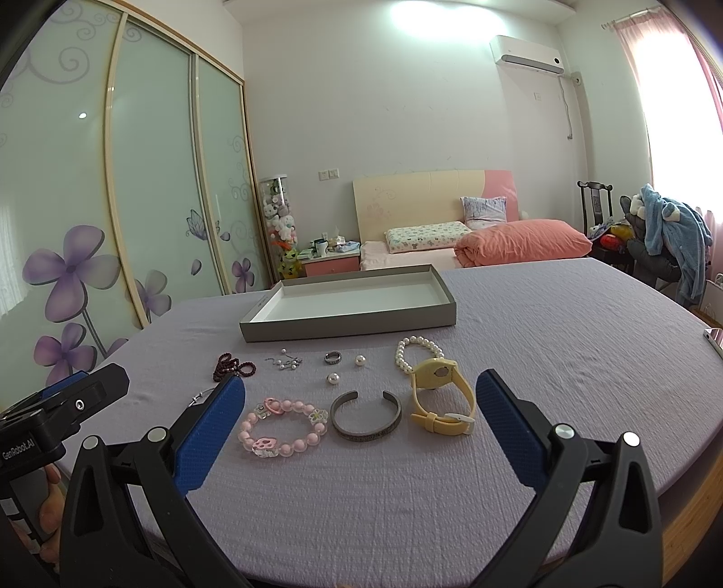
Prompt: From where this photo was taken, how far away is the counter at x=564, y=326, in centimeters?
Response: 31.6 cm.

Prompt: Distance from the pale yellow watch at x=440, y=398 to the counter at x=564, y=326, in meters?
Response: Somewhere around 0.228 m.

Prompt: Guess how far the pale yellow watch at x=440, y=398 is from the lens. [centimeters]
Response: The depth is 25.2 cm.

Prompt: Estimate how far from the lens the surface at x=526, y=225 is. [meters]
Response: I'd estimate 1.268 m.

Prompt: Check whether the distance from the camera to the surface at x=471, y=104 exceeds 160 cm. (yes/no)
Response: Yes.

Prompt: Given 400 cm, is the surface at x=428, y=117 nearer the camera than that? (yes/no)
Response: Yes.

